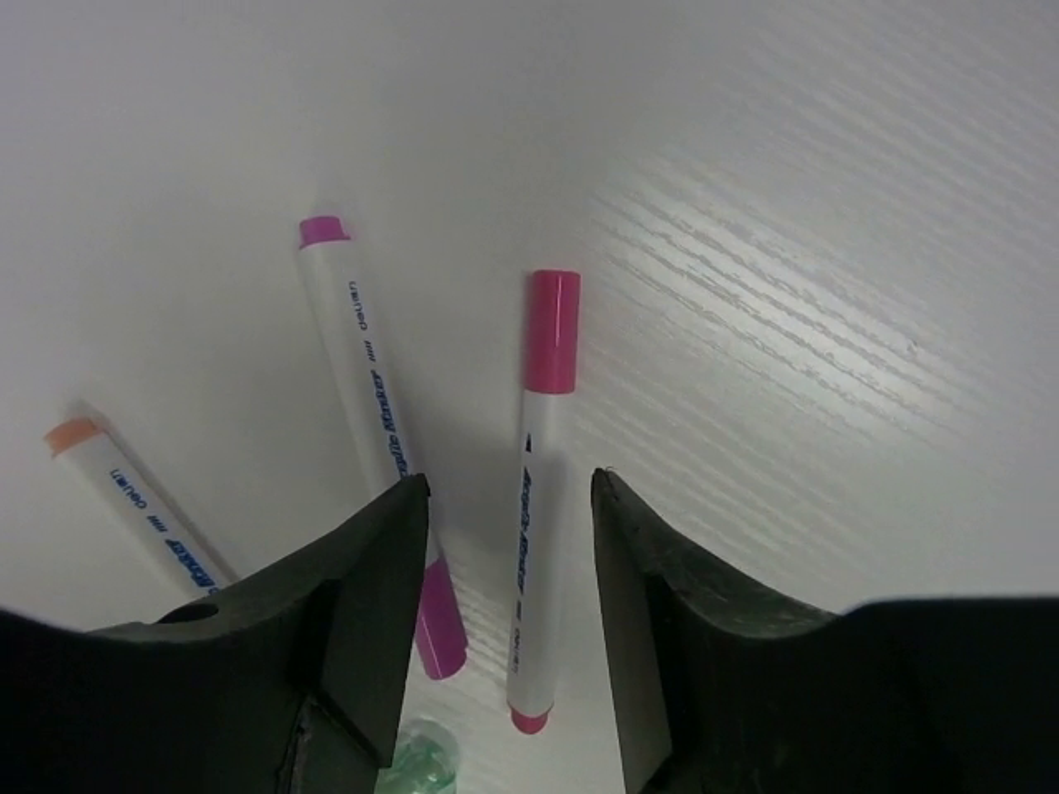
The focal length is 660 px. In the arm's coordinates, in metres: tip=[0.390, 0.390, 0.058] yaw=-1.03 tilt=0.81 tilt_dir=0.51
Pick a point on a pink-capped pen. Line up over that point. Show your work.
Pink-capped pen: at (536, 414)
Spot straight below the gripper: (511, 465)
Error right in the picture: about 0.007 m
Error up in the picture: about 0.014 m
Picture right, in the arm's axes = (cos(yaw), sin(yaw)) = (cos(-1.03), sin(-1.03)) = (0.515, -0.857)
Picture up, in the arm's axes = (-sin(yaw), cos(yaw)) = (0.857, 0.515)
Move = error right * picture right + error up * picture up = 0.007 * (0.515, -0.857) + 0.014 * (0.857, 0.515) = (0.016, 0.001) m
Goal = tip + move = (0.390, 0.390) + (0.016, 0.001) = (0.406, 0.391) m
Distance to move = sqrt(0.016^2 + 0.001^2) = 0.016 m
Lined up before the move (within 0.02 m)? 0.016 < 0.02, so yes
